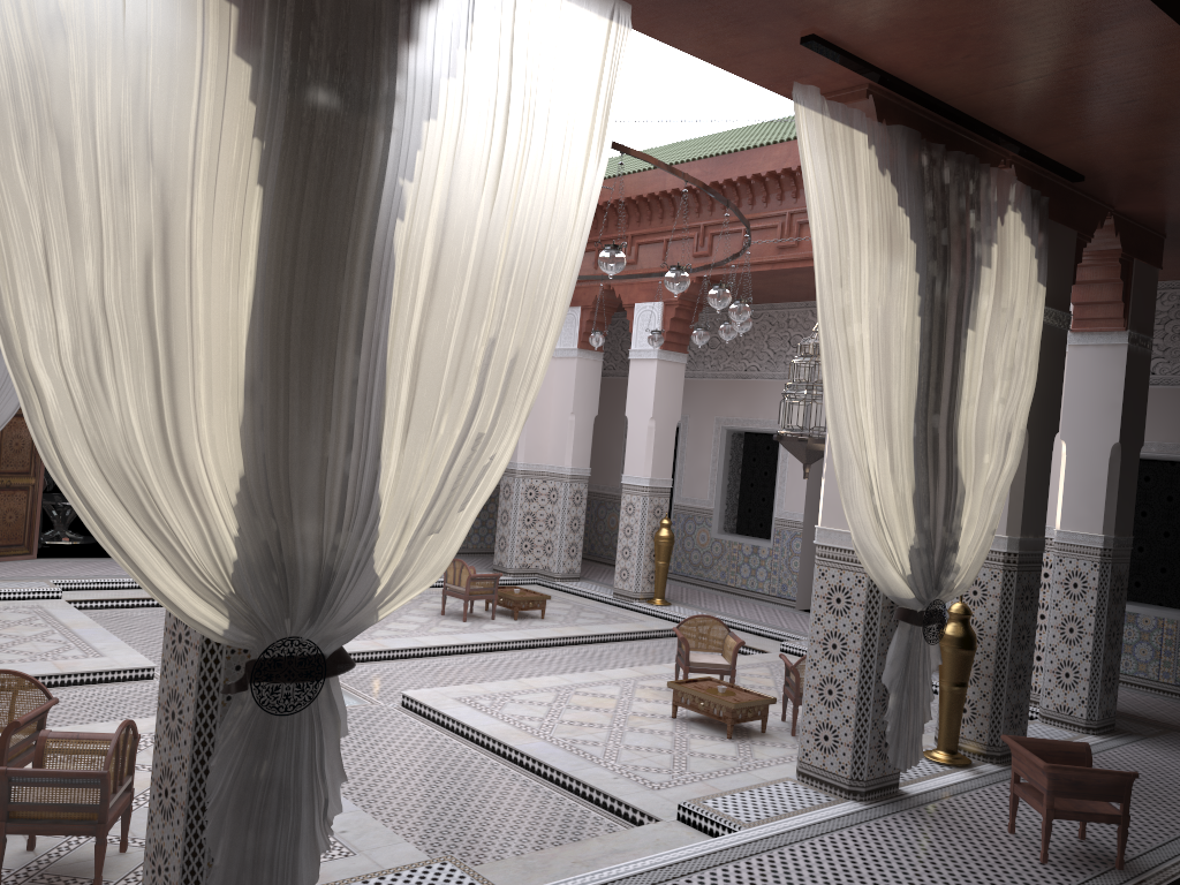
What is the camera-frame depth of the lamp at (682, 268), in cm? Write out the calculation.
Edges: (684, 181), (687, 290)
Real size across the line of sight ≈ 32.5 cm
Size in the image = √((687 - 684)² + (290 - 181)²) = 109 px
Focal length ≈ 1020 px
Distance = focal length · real size / size in the image = 1020 · 32.5 / 109 = 304.1 cm
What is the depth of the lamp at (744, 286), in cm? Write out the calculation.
Edges: (744, 250), (741, 330)
Real size across the line of sight ≈ 28.2 cm
Size in the image = √((744 - 741)² + (330 - 250)²) = 80 px
Distance = focal length · real size / size in the image = 1020 · 28.2 / 80 = 359.6 cm
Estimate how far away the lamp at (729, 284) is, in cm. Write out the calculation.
Edges: (730, 263), (729, 343)
Real size across the line of sight ≈ 33.0 cm
Size in the image = √((730 - 729)² + (343 - 263)²) = 80 px
Distance = focal length · real size / size in the image = 1020 · 33.0 / 80 = 420.8 cm
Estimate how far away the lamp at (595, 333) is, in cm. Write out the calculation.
Edges: (602, 283), (592, 347)
Real size across the line of sight ≈ 32.0 cm
Size in the image = √((602 - 592)² + (347 - 283)²) = 65 px
Distance = focal length · real size / size in the image = 1020 · 32.0 / 65 = 502.2 cm
